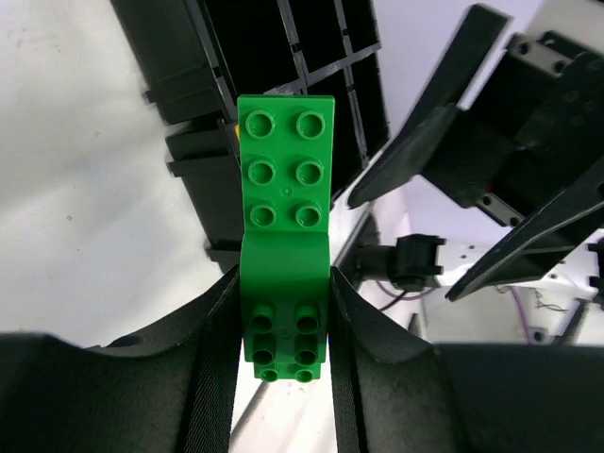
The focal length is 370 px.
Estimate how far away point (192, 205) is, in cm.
34.1
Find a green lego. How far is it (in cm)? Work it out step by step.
Location: (285, 237)
Edges: (285, 95), (285, 378)
Span in pixels = 378 - 95 = 283 px
True span ≈ 10.3 cm
Distance = focal length × true span / span in pixels = 370 × 10.3 / 283 = 13.5 cm
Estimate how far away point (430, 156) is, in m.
0.230
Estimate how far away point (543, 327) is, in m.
0.918
